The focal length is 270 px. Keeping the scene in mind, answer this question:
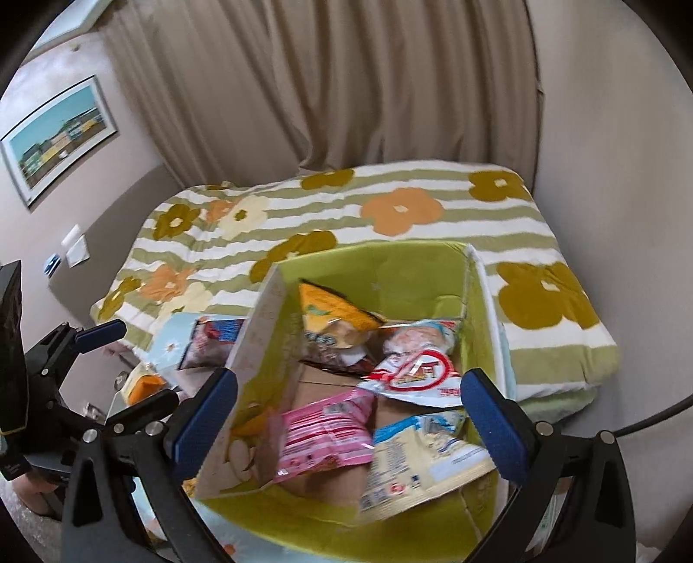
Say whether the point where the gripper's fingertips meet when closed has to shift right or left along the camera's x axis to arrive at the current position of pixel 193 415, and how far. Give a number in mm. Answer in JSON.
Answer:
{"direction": "left", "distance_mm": 53}

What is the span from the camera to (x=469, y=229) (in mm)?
732

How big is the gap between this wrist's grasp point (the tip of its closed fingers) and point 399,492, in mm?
115

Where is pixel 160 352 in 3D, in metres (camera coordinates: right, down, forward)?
(-0.410, 0.123, 0.471)

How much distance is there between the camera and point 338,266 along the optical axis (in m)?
0.34

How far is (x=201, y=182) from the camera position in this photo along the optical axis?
1474 mm

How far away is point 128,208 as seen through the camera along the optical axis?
1097 millimetres

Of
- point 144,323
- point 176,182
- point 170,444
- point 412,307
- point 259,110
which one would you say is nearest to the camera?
point 170,444

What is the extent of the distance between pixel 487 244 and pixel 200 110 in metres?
1.65

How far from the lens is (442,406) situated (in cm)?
21.9

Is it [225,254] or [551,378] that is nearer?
[551,378]

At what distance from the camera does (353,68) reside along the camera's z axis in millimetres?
850

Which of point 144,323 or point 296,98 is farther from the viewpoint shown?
point 296,98

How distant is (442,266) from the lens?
0.995ft

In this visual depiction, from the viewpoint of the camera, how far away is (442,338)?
0.27 metres

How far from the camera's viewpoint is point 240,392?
0.833 ft

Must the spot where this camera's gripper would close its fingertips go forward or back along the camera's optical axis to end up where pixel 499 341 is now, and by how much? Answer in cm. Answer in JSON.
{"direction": "forward", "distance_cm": 6.5}

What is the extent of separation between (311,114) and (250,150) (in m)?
0.49

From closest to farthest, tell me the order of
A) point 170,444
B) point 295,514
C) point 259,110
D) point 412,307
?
1. point 170,444
2. point 295,514
3. point 412,307
4. point 259,110

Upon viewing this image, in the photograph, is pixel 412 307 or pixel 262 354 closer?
pixel 262 354

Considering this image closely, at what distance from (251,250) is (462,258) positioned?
838 millimetres

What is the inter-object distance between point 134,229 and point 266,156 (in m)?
0.90

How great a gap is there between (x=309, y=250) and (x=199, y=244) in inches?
25.41

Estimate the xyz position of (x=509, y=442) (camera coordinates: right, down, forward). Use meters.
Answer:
(0.052, 0.047, 0.063)

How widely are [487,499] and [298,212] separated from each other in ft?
3.53

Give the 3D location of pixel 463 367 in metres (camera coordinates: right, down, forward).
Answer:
(0.148, 0.090, 0.306)

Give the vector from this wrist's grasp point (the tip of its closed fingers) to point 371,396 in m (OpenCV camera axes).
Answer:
(0.029, 0.081, 0.167)
